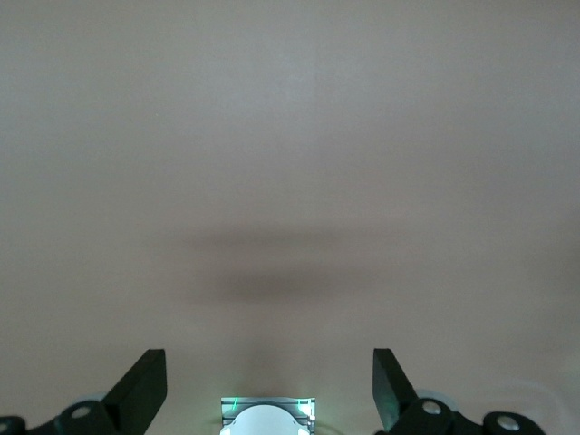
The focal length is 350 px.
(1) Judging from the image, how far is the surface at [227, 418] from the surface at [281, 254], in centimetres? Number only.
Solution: 38.5
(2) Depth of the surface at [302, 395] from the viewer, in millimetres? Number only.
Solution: 730
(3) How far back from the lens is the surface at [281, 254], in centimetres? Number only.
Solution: 65.8
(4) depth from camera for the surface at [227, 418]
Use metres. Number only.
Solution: 0.741
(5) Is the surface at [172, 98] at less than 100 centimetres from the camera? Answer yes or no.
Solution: yes
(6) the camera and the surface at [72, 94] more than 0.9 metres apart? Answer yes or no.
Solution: no
